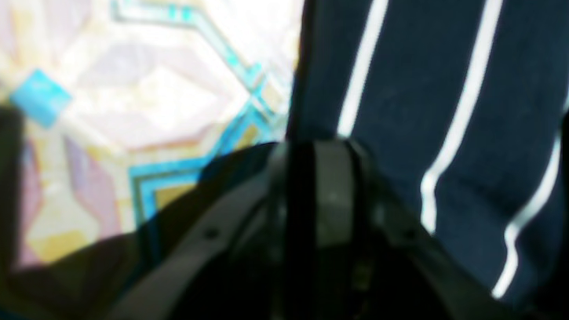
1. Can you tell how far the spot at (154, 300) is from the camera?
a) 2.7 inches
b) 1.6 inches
a)
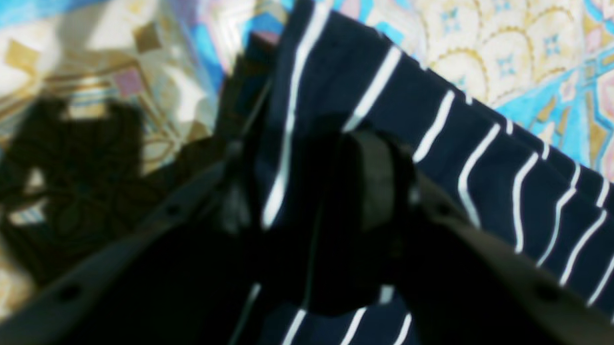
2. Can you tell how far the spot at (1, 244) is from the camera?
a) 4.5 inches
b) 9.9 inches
a)
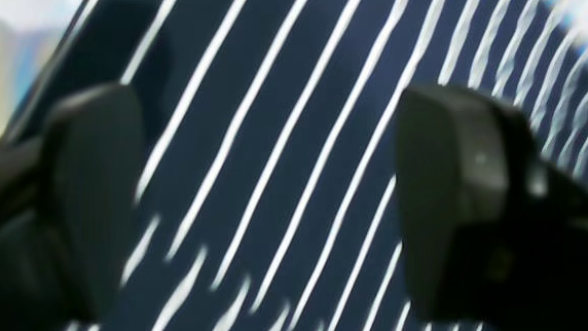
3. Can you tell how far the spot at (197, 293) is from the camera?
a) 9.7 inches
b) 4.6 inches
a)
